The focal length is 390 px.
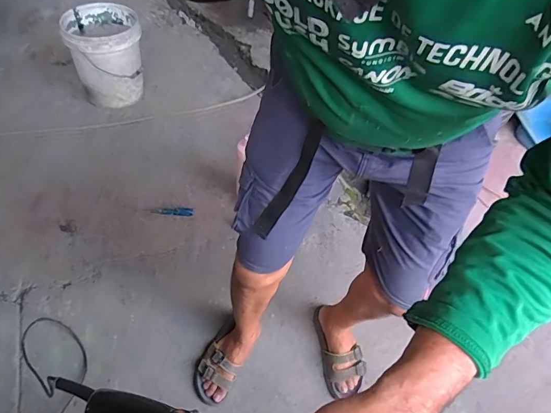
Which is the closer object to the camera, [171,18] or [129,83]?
[129,83]

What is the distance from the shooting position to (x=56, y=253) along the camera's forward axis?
1.17 m

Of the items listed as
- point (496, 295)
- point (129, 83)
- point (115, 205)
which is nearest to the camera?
point (496, 295)

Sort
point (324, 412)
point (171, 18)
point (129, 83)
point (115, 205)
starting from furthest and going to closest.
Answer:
1. point (171, 18)
2. point (129, 83)
3. point (115, 205)
4. point (324, 412)

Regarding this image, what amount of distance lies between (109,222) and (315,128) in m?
0.95

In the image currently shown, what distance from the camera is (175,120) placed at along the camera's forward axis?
163.0 centimetres

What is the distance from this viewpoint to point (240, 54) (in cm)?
207.7

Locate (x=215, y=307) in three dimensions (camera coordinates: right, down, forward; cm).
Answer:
(-18.5, 30.7, 116.0)

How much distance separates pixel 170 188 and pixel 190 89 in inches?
23.82

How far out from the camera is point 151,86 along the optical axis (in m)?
1.79

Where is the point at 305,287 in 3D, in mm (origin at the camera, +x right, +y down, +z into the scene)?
(87, 257, 1242)

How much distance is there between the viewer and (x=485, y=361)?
310mm

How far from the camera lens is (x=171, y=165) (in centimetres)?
146.9

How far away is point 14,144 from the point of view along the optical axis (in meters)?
1.44

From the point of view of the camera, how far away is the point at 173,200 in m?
1.34

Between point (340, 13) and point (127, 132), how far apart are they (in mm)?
1444

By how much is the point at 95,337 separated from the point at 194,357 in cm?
28.4

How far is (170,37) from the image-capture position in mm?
2151

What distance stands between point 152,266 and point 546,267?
1.05m

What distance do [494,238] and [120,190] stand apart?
1271 mm

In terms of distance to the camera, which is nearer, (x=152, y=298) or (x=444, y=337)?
(x=444, y=337)

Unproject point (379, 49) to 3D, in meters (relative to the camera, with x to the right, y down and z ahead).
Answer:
(0.077, -0.119, 0.324)
